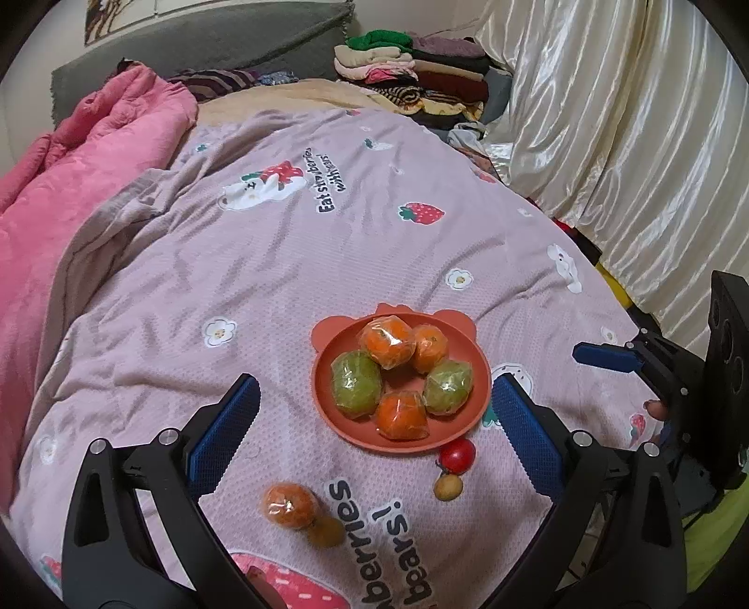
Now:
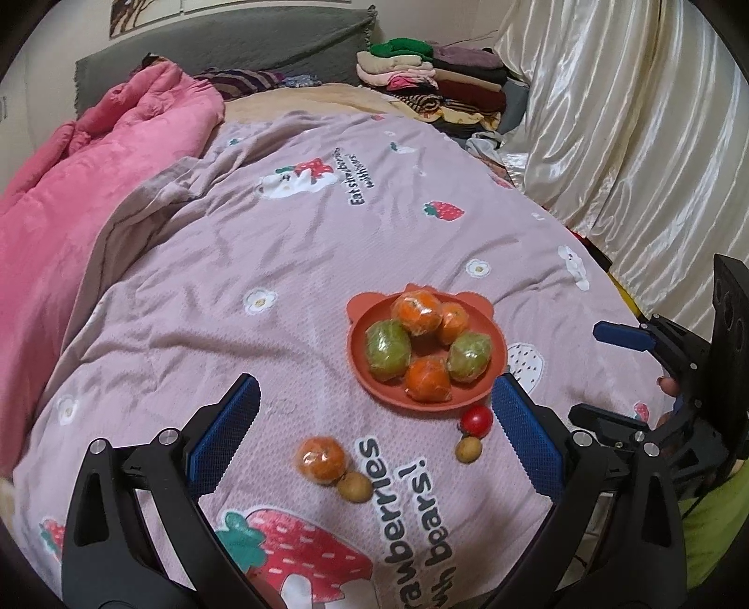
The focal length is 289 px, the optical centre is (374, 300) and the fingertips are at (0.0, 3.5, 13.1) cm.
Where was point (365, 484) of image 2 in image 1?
[336, 530]
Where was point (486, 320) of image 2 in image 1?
[467, 342]
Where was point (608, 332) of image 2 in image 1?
[590, 354]
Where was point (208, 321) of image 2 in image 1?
[167, 356]
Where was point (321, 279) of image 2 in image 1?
[284, 303]
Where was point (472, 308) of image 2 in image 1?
[452, 329]
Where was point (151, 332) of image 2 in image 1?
[113, 371]
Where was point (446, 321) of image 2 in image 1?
[420, 349]
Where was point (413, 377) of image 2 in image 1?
[383, 416]
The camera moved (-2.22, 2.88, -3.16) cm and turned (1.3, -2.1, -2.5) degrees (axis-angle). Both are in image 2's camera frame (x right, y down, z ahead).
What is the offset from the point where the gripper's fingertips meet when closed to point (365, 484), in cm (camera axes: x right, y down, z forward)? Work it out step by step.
Same point in image 1: (336, 530)
Lens distortion: too large to triangulate
Depth ≈ 18.5 cm
Right of the camera ≈ -0.7 cm
Down from the camera ≈ 13.9 cm
Offset = (right, down, depth) − fingertips = (-0.7, 13.9, 18.5) − (0.0, 3.5, 13.1) = (-0.7, 10.4, 5.4) cm
Between the fingers? no
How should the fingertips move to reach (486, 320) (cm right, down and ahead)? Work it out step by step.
Same point in image 1: (467, 342)
Lens distortion: small
Corrected for the turn = (467, 342) rotated by (-1.3, 2.1, 2.5) degrees = (477, 354)
Disparity in y = 354 − 320 = 34 px
Pixels from centre = 354 − 300 = 54 px
Depth = (focal length × move down − pixels from centre × move ahead) / disparity = (289 × 2.88 − 54 × (-3.16)) / 34 = (832.32 − (-170.64)) / 34 = 1002.96 / 34 = 29.5 cm
Right of the camera ≈ 12.0 cm
Down from the camera ≈ 2.2 cm
Offset = (right, down, depth) − fingertips = (12.0, 2.2, 29.5) − (0.0, 3.5, 13.1) = (12.0, -1.3, 16.4) cm
Between the fingers? no
